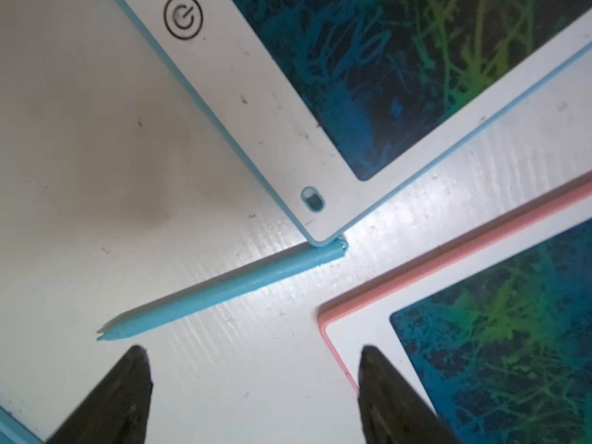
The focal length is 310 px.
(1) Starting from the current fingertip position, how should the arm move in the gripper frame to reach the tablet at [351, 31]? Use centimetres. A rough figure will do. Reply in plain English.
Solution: 3 cm to the right, 8 cm up and 5 cm forward to get there.
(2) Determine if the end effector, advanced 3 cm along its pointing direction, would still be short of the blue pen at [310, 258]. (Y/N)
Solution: Y.
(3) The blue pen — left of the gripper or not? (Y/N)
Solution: N.
